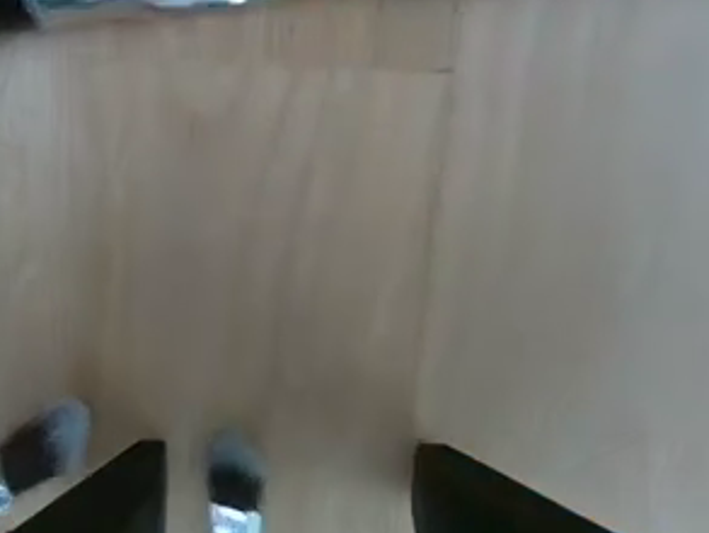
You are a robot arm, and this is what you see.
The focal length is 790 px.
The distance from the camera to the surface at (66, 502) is 3.0 inches.
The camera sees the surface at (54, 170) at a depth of 3.7 inches.
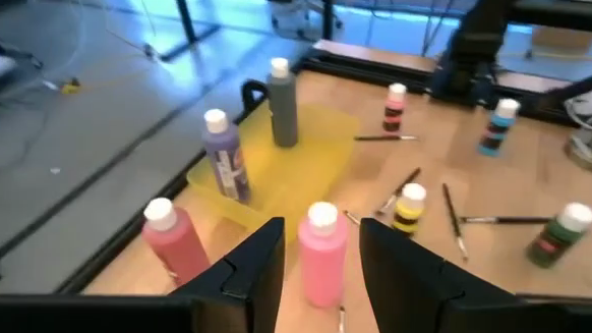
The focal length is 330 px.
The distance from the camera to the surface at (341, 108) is 28.2 inches.
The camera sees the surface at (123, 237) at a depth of 19.0 inches.
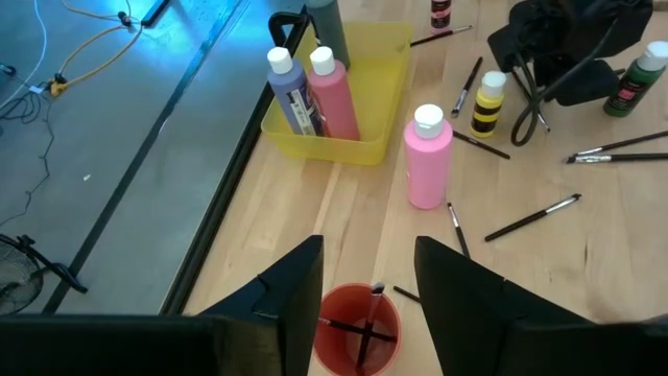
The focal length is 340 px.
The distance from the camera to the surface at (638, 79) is 16.3 inches.
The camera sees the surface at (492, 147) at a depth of 19.0 inches.
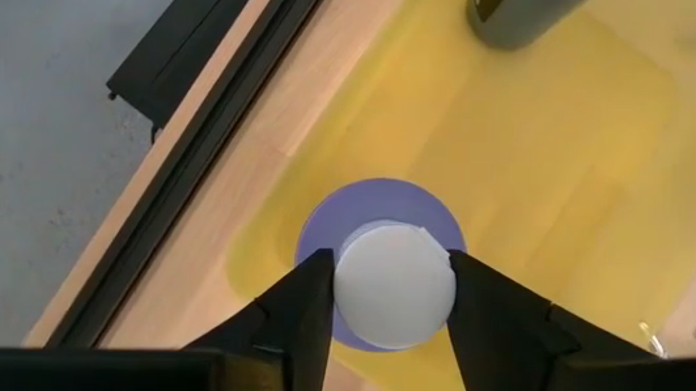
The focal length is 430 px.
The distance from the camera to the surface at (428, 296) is 3.6 inches.
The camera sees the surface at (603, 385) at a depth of 1.9 inches.
